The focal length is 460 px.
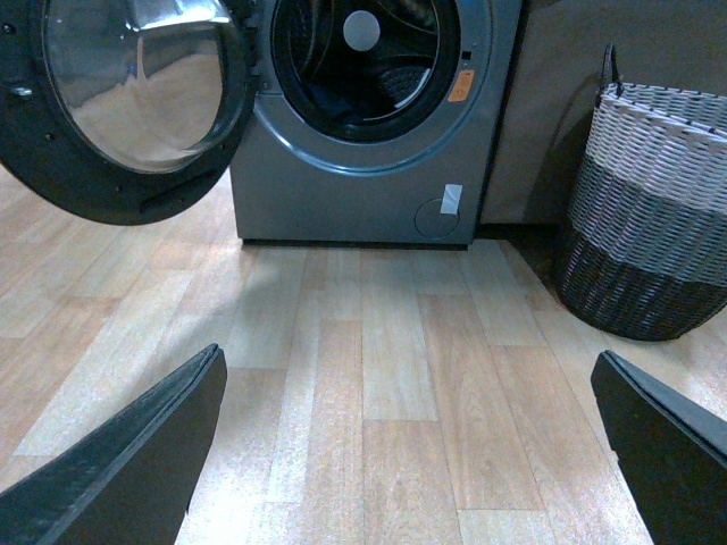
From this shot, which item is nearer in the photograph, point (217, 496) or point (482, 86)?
point (217, 496)

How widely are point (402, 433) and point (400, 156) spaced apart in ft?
1.987

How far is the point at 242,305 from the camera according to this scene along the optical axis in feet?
3.188

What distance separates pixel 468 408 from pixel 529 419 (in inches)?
4.08

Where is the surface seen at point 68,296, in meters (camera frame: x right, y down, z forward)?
(-0.628, 0.039, 0.960)

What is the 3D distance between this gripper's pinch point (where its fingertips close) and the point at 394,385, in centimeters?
73.2

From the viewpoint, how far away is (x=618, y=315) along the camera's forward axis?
945 millimetres

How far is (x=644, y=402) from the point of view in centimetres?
8.5

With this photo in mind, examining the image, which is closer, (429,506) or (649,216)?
(429,506)

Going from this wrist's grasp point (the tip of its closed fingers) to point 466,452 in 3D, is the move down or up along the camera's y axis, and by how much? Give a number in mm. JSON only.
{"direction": "down", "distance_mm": 248}

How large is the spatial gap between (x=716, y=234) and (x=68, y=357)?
3.852ft

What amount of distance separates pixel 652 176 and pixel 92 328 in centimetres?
108.5

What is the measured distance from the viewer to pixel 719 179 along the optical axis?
2.408 feet

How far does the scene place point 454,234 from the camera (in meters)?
1.173

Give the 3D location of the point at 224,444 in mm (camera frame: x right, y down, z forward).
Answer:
(-210, 252, 686)

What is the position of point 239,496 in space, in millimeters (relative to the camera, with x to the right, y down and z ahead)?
(-170, 300, 620)

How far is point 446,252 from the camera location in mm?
1197

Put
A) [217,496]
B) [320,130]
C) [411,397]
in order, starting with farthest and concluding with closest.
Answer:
[320,130]
[411,397]
[217,496]

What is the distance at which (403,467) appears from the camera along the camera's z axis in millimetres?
674

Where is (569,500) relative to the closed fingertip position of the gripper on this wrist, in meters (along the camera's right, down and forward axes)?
(0.286, 0.294, 0.538)

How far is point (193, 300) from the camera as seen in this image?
97.5cm

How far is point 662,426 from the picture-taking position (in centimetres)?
8.0

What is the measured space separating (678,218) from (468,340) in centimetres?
43.4

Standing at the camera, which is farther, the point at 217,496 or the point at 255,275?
the point at 255,275

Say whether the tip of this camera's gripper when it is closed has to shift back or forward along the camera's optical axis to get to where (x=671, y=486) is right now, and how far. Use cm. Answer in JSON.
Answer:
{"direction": "back", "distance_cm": 2.3}

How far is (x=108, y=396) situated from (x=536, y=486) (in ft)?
2.277

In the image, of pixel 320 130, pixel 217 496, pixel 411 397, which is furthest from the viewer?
pixel 320 130
